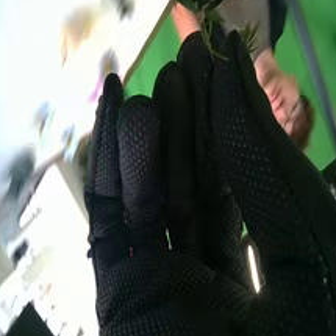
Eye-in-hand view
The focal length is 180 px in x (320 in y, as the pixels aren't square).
Query: Estimate depth: pixel (22,60). Give it in cm.
Result: 16.2 centimeters
Query: Could you estimate how far pixel (43,19) is from the camera (cm)?
Result: 15.5 centimeters
Query: Tell me the distance from the viewpoint to pixel (44,129). Give it in cm.
Result: 26.1 centimeters
Query: Figure out whether pixel (263,53) or pixel (139,21) is nearer the camera.
Result: pixel (139,21)
